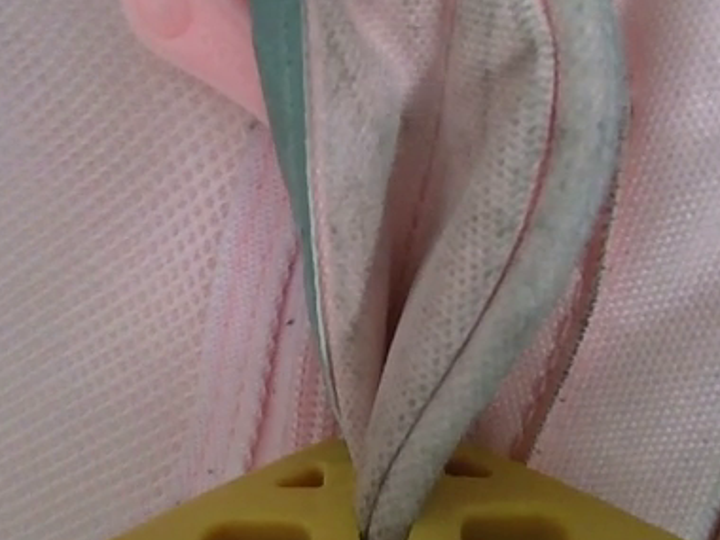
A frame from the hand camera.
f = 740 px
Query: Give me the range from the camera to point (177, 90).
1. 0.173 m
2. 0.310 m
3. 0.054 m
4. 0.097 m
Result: 4
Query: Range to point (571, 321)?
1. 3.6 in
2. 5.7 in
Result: 1
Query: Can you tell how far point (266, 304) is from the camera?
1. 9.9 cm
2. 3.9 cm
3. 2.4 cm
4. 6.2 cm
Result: 1
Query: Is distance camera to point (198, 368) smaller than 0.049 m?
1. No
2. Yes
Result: 1
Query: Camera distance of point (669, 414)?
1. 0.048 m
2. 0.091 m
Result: 2
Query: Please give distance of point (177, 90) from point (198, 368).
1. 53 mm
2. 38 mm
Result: 2
